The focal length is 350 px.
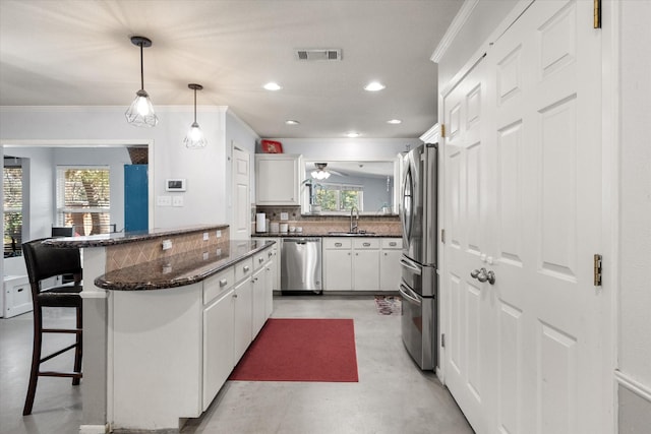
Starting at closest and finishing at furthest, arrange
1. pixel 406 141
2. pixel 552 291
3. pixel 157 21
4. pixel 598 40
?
pixel 598 40
pixel 552 291
pixel 157 21
pixel 406 141

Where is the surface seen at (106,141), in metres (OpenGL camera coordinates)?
(-2.55, 0.88, -4.02)

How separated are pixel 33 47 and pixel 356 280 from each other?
4.26m

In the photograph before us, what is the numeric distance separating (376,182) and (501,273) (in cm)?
429

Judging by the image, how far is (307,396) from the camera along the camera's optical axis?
229 centimetres

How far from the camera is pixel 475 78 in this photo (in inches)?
75.1

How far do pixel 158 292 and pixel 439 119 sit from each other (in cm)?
219

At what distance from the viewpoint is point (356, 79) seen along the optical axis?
3164 mm

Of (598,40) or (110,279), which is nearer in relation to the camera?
(598,40)

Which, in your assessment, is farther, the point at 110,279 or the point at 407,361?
the point at 407,361

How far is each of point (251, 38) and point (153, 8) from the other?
0.63 meters

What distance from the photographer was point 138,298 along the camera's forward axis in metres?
1.86

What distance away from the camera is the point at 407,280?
2990 mm

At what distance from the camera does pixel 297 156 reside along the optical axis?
18.0 feet

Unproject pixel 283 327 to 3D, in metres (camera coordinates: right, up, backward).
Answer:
(-0.45, -1.18, -3.68)

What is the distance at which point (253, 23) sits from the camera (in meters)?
2.25

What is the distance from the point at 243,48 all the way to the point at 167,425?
250cm

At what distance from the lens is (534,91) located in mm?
1314

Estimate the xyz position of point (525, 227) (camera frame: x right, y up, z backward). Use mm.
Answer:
(799, -41, -1383)

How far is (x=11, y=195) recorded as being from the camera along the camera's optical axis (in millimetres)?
5367

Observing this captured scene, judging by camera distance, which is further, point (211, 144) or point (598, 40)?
point (211, 144)

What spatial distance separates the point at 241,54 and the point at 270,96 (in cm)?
94

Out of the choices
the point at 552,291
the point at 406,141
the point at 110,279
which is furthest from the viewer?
the point at 406,141
